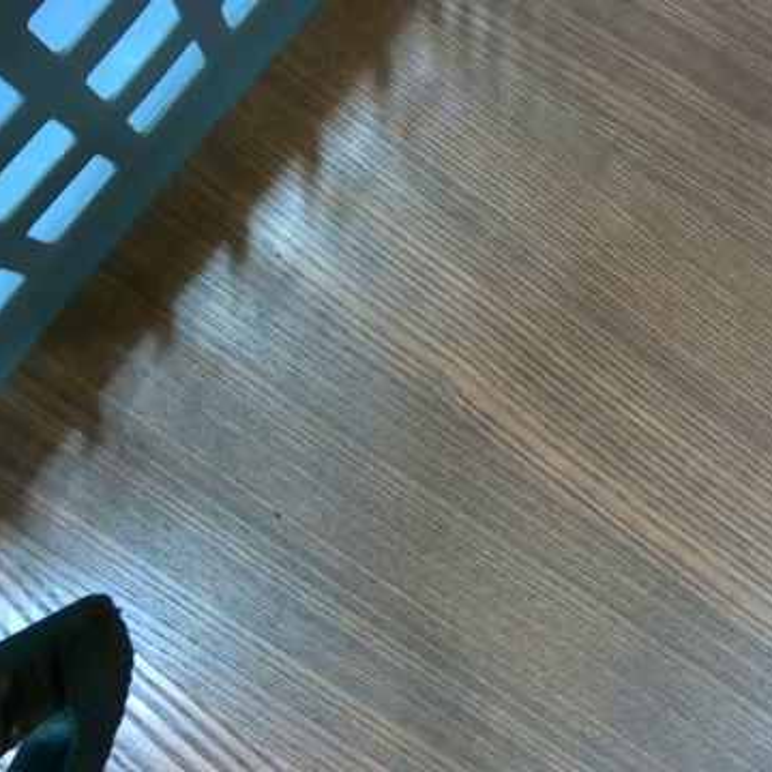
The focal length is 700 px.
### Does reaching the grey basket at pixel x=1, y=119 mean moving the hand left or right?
left

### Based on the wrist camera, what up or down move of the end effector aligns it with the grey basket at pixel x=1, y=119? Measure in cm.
up by 6.0 cm

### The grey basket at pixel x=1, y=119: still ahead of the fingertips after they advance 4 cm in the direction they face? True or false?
true

